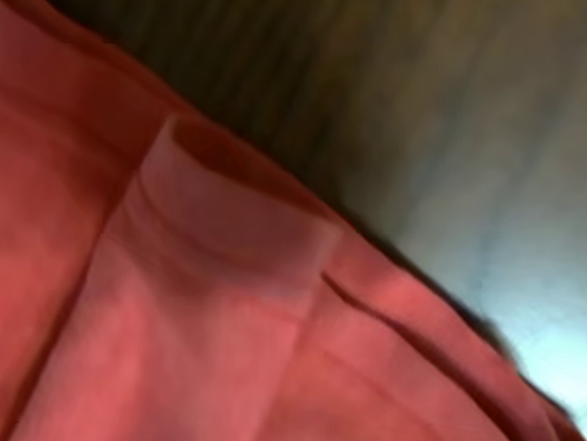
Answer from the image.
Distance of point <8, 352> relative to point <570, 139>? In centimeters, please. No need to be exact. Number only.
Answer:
13
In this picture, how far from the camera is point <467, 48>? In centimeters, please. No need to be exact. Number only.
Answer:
12
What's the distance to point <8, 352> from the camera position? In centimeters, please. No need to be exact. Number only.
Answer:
14
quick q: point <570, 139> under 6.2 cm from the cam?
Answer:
No
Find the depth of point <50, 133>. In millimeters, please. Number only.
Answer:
129
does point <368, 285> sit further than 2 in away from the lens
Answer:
Yes
